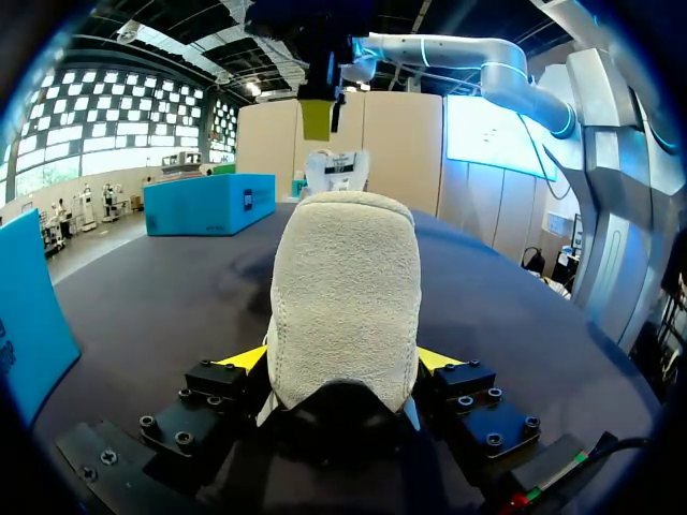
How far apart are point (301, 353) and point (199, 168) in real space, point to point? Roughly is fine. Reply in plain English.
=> Just about 4.6 m.
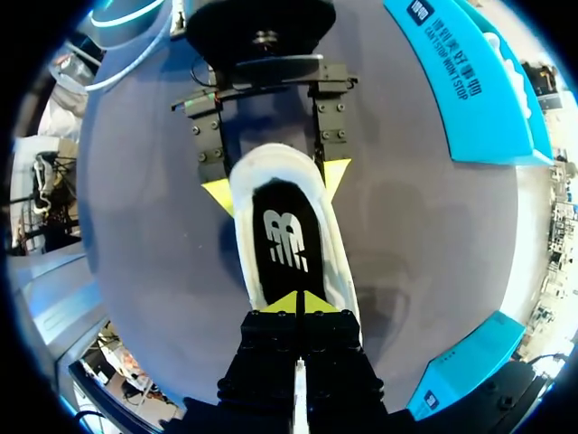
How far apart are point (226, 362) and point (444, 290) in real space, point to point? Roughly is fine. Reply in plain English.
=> Just about 0.4 m.
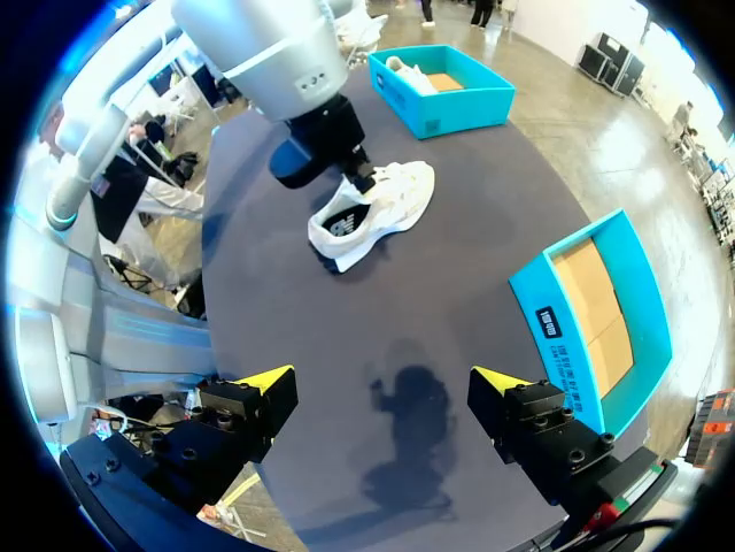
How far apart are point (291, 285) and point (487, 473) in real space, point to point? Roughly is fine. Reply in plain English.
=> Just about 0.5 m.
